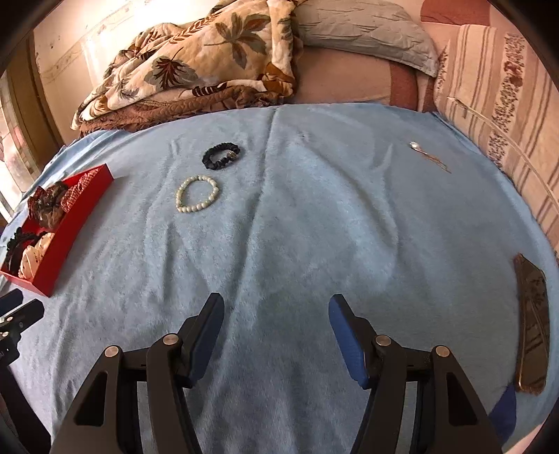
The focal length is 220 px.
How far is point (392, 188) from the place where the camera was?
8.36 inches

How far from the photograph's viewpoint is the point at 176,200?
227 mm

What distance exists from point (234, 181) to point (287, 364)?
200 millimetres

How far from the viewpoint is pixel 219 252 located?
18.0cm

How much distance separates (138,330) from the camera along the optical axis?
0.134 metres

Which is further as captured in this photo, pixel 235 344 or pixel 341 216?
pixel 341 216

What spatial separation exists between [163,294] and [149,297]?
15 millimetres

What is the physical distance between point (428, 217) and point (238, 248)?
0.193 metres

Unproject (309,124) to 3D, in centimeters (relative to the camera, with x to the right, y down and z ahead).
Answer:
(5.7, -20.1, 32.8)

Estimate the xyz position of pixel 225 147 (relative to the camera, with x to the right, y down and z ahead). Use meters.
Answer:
(-0.074, -0.138, 0.289)

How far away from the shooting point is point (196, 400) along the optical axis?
10.2 centimetres

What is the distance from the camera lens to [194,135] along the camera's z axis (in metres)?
0.343

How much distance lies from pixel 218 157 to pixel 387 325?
0.282m

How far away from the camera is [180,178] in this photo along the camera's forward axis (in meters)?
0.258

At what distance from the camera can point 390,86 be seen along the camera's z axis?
0.386 meters

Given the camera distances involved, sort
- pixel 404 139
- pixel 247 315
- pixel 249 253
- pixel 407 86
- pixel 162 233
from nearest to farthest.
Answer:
pixel 247 315
pixel 249 253
pixel 162 233
pixel 404 139
pixel 407 86

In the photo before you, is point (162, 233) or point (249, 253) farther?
point (162, 233)
